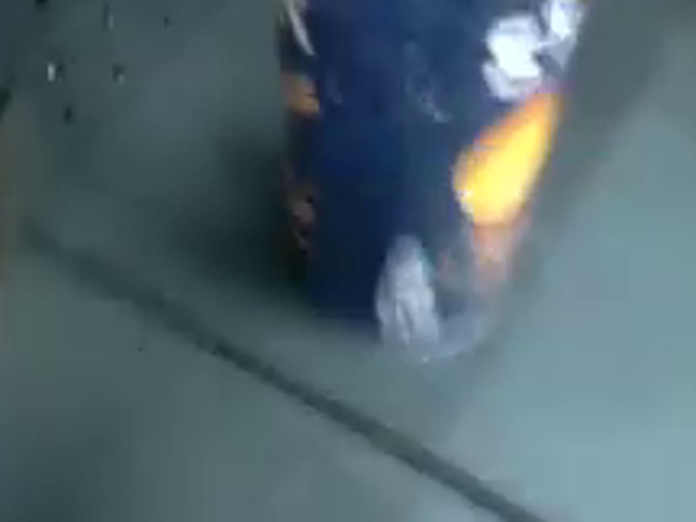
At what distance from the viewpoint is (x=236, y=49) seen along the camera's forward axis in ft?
1.244

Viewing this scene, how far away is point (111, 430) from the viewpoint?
299 mm

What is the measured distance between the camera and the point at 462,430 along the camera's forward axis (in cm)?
29.8

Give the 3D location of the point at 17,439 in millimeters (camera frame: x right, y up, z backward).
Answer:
(-89, -48, -297)

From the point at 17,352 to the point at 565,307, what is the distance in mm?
160

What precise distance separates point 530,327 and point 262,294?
0.262ft

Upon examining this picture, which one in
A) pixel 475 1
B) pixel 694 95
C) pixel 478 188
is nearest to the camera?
pixel 475 1

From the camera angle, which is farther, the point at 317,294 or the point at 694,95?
the point at 694,95

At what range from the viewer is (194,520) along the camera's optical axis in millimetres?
285

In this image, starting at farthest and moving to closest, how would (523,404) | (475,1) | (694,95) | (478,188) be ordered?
(694,95)
(523,404)
(478,188)
(475,1)

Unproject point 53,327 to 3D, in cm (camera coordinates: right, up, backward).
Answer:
(-8.6, -1.9, -31.7)

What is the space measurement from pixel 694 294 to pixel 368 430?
107 mm

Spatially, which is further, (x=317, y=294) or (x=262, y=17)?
(x=262, y=17)

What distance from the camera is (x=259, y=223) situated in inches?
13.23

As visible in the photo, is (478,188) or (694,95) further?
(694,95)

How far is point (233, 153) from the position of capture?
0.352 m

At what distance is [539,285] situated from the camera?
1.062 feet

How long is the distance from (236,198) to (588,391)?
124 millimetres

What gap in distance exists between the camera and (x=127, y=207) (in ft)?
1.116

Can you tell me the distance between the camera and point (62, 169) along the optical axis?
0.347 metres

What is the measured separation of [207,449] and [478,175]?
0.109m

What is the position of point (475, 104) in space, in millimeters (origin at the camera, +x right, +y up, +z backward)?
(28, 33, -227)

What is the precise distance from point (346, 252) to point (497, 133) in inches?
2.40
